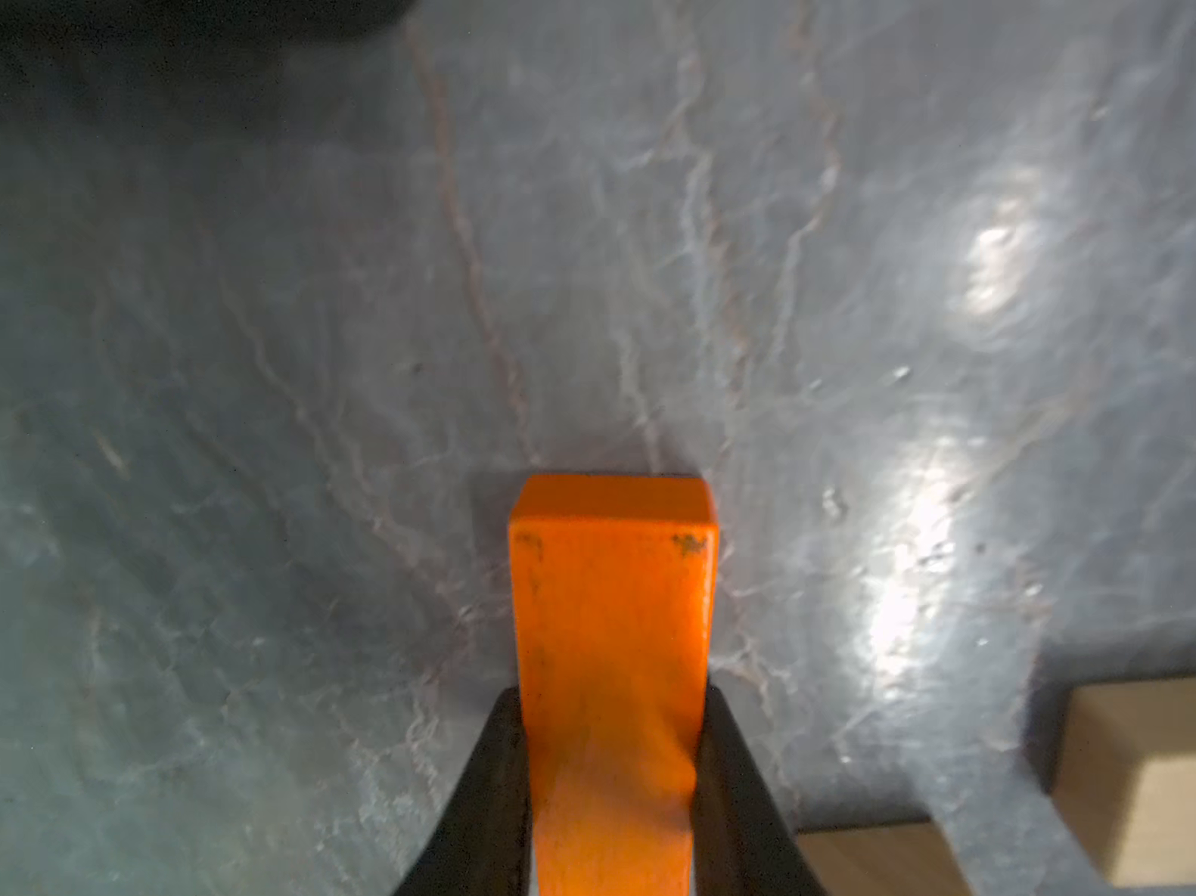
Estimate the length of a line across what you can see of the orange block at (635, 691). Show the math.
True size: about 2.8 cm
Edges: (521, 691), (705, 691)
Apparent size = 705 - 521 = 184 px
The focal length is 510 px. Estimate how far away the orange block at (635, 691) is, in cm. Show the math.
Distance = focal length * true size / apparent size = 510 * 2.8 / 184 = 7.8 cm
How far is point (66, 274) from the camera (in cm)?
7.6
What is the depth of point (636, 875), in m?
0.088
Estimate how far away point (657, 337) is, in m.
0.075
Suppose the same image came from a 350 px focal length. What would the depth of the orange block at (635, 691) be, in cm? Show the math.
Distance = focal length * true size / apparent size = 350 * 2.8 / 184 = 5.3 cm
